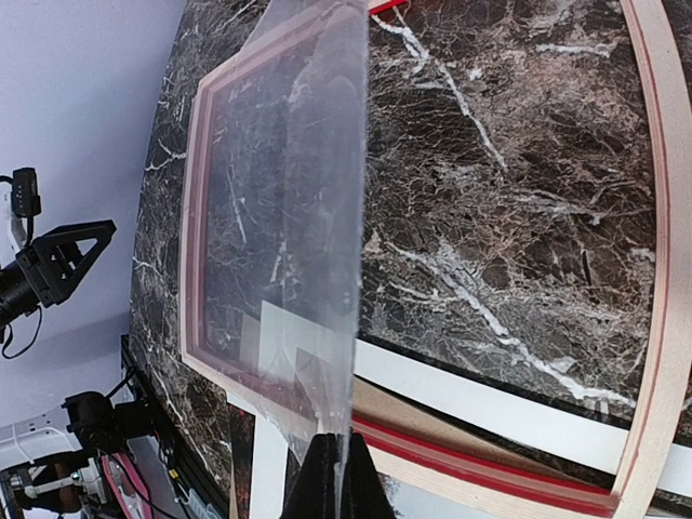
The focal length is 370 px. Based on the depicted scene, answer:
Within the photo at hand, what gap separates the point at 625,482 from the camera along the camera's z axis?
12.0cm

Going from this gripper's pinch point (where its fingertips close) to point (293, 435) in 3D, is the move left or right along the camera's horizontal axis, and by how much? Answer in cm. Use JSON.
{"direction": "left", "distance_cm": 3.6}

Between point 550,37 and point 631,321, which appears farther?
point 550,37

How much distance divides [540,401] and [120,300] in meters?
0.713

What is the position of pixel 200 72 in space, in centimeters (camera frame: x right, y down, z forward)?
(-18.2, -25.2, 43.2)

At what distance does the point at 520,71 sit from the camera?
0.169m

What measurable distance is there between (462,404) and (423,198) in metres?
0.123

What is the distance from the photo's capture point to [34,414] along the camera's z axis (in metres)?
0.539

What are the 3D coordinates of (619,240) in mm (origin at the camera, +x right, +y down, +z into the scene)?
(134, -9, 140)

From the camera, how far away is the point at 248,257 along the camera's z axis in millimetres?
337

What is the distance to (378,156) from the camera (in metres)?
0.237

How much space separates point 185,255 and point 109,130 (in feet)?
1.096

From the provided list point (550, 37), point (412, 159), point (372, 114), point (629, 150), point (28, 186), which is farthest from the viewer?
point (28, 186)

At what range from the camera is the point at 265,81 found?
0.324 m

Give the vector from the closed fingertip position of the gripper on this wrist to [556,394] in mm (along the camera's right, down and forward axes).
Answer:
(112, 17, 65)

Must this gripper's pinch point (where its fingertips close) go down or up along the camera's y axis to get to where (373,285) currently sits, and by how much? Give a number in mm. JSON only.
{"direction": "up", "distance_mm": 35}

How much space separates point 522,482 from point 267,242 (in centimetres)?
26.2

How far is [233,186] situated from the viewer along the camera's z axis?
0.359 meters

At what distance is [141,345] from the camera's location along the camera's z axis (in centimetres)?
58.6

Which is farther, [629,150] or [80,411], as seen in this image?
[80,411]

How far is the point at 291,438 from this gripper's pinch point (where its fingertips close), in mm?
221

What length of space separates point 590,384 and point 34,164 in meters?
0.738

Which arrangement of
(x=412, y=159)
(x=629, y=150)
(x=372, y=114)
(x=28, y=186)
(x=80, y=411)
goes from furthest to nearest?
(x=80, y=411), (x=28, y=186), (x=372, y=114), (x=412, y=159), (x=629, y=150)

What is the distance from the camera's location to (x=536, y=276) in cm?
16.9

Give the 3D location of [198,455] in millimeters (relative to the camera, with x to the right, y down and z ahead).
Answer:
(-188, 268, 436)

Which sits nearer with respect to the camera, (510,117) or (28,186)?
(510,117)

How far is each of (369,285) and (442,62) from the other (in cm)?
15.3
